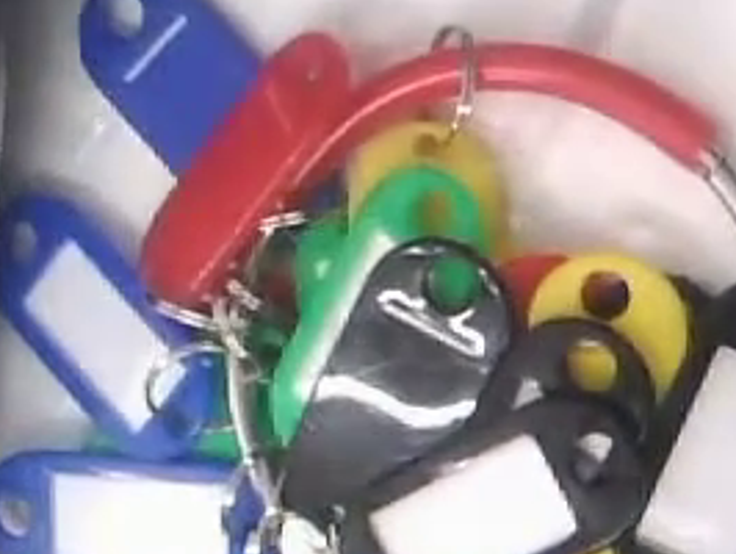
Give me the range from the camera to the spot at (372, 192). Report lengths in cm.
It's 19.5 centimeters away.

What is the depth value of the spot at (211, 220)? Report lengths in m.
0.203 meters.

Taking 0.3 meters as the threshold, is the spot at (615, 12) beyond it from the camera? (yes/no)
No

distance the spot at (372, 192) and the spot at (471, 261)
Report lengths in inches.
The distance is about 0.7 inches.

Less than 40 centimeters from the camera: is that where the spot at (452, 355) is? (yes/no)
Yes

